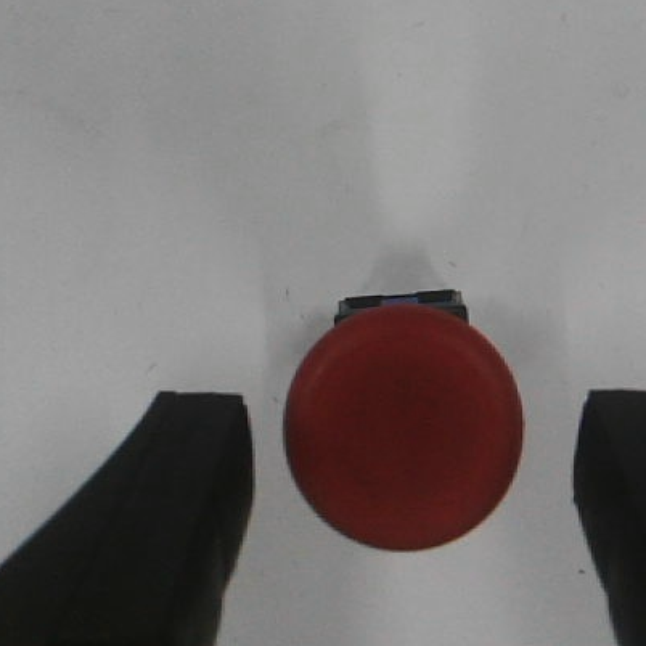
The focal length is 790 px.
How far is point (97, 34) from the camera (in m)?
0.201
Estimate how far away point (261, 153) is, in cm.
20.3
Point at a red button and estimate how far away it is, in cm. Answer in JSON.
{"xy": [402, 407], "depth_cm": 12.7}
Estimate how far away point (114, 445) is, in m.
0.200
